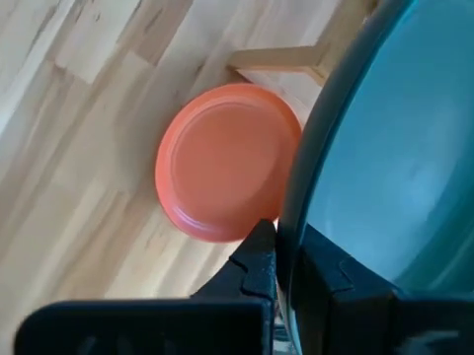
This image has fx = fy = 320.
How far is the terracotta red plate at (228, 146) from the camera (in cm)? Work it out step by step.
Actual size ~ 19.0 cm
Opposite edges: (203, 238), (245, 84)
Size in pixels = sqrt((245 - 203)**2 + (238 - 84)**2) = 160 px
Distance = focal length * actual size / size in pixels = 320 * 19.0 / 160 = 38.0 cm
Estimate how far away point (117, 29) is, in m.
0.309
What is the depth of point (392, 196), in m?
0.145
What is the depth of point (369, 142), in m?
0.123
